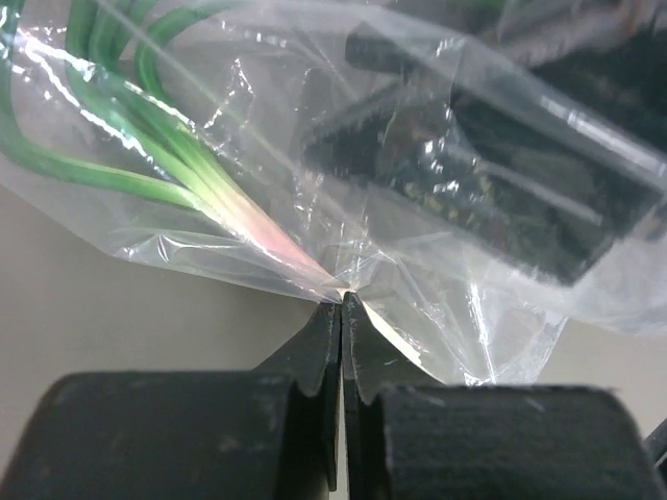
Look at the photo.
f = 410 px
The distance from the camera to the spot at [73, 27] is 13 centimetres.
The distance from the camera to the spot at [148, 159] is 14 centimetres.
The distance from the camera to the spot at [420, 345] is 18 centimetres.
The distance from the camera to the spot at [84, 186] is 14 centimetres.
